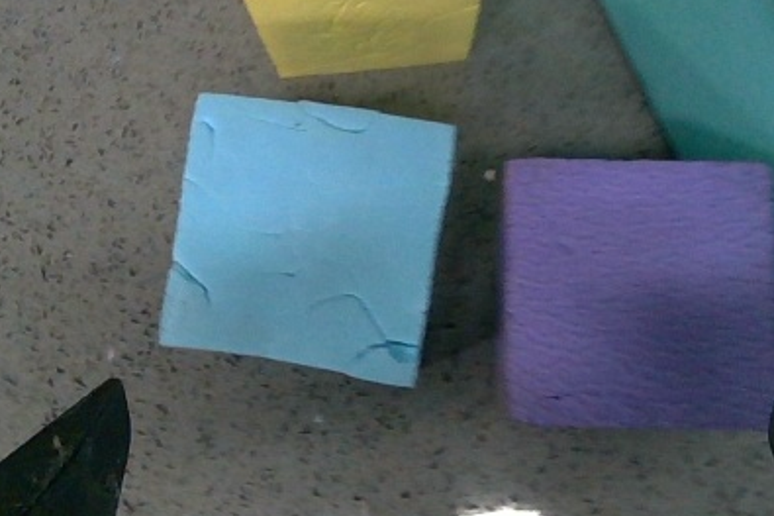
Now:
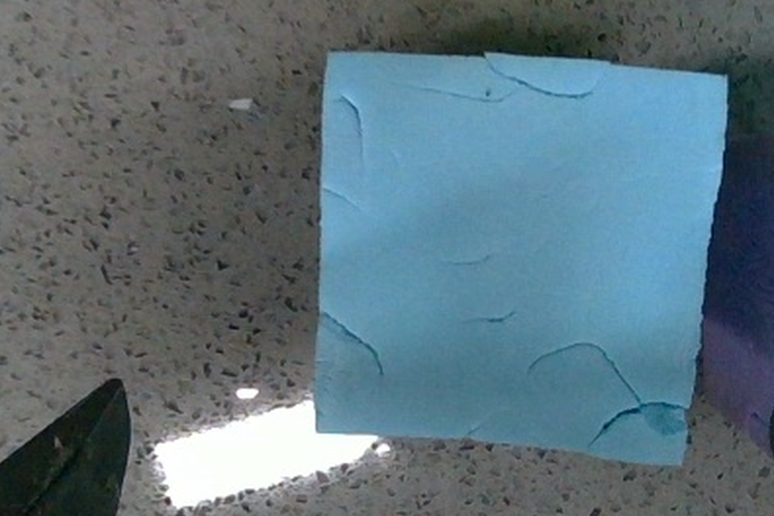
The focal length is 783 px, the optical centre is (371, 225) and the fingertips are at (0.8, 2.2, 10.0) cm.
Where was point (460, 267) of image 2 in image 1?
[269, 236]
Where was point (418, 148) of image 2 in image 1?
[249, 156]
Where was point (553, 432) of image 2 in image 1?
[322, 354]
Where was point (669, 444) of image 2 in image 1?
[402, 370]
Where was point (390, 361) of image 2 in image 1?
[216, 297]
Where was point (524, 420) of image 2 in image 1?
[303, 345]
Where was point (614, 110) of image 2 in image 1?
[379, 142]
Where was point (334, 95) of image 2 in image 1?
[199, 119]
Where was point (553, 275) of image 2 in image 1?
[331, 247]
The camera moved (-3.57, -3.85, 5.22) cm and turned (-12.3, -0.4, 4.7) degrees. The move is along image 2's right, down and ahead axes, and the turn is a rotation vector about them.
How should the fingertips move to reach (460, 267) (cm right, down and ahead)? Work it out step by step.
In image 1: (269, 236)
Lens distortion: small
Without the rotation = (269, 236) rotated by (12.3, 0.4, -4.7) degrees = (267, 74)
Shift in x = 267 - 460 = -193 px
Pixels from centre = 267 - 371 = -104 px
Depth = (focal length × move right - pixels from centre × move ahead) / shift = (783 × (-3.57) - (-104) × 5.22) / (-193) = (-2795.31 - (-542.88)) / (-193) = -2252.43 / (-193) = 11.7 cm
Right of the camera = (x - centre x) × depth / focal length = (460 - 371) × 11.7 / 783 = 1.3 cm
Down from the camera = (y - centre y) × depth / focal length = (267 - 225) × 11.7 / 783 = 0.6 cm
From the fingertips = (right, down, depth) - fingertips = (1.3, 0.6, 11.7) - (0.8, 2.2, 10.0) = (0.5, -1.6, 1.7) cm
If I closed now, would that point be between the fingertips? no
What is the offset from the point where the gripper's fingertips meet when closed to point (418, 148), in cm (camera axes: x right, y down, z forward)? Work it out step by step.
In image 1: (249, 156)
Lens distortion: small
Without the rotation = (249, 156) rotated by (12.3, 0.4, -4.7) degrees = (237, -8)
Shift in x = 237 - 418 = -181 px
Pixels from centre = 237 - 371 = -134 px
Depth = (focal length × move right - pixels from centre × move ahead) / shift = (783 × (-3.57) - (-134) × 5.22) / (-181) = (-2795.31 - (-699.48)) / (-181) = -2095.83 / (-181) = 11.6 cm
Right of the camera = (x - centre x) × depth / focal length = (418 - 371) × 11.6 / 783 = 0.7 cm
Down from the camera = (y - centre y) × depth / focal length = (148 - 225) × 11.6 / 783 = -1.1 cm
From the fingertips = (right, down, depth) - fingertips = (0.7, -1.1, 11.6) - (0.8, 2.2, 10.0) = (-0.1, -3.3, 1.6) cm
If I closed now, would that point be between the fingertips? no
